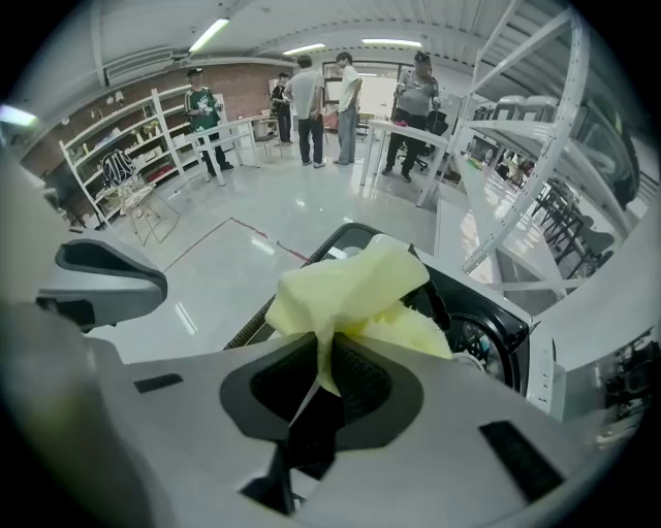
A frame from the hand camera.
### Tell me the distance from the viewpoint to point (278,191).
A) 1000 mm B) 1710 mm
B)

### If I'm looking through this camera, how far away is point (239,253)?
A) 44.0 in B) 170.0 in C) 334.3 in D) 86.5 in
A)

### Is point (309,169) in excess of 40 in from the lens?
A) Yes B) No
A)

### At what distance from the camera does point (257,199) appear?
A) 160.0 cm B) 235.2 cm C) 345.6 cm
A)

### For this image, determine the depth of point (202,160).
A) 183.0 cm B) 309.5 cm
A)

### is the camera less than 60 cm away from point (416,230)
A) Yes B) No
B)

